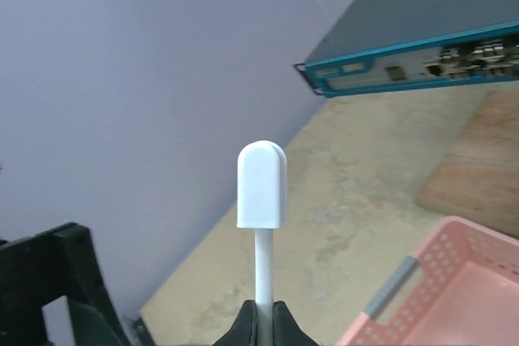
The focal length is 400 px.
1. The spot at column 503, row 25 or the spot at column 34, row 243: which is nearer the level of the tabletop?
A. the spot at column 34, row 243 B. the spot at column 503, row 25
B. the spot at column 503, row 25
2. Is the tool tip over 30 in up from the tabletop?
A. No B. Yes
A. No
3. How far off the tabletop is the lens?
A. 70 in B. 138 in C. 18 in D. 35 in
C. 18 in
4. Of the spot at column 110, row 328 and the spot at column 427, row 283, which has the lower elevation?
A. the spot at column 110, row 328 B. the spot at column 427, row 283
B. the spot at column 427, row 283
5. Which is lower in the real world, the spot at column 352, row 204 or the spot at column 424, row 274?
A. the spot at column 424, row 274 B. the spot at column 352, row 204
B. the spot at column 352, row 204
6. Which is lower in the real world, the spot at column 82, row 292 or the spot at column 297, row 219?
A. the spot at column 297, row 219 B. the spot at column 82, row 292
A. the spot at column 297, row 219
